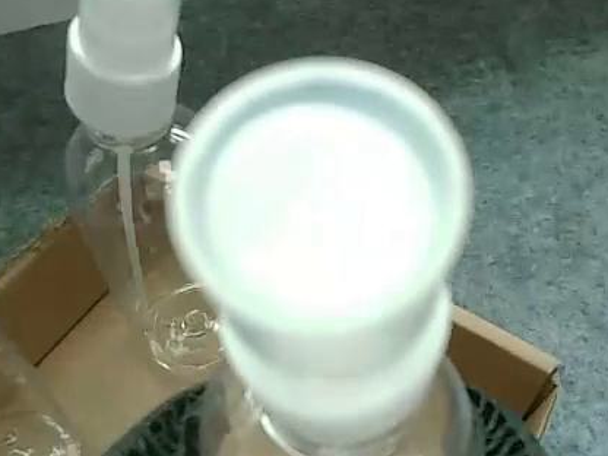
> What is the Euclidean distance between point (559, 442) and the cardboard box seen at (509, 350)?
50 mm
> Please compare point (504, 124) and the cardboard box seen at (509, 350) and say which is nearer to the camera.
the cardboard box seen at (509, 350)
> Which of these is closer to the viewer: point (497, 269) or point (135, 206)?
point (135, 206)
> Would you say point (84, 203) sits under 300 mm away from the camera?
yep
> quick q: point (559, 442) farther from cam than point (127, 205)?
yep
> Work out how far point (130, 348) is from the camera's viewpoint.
229 mm
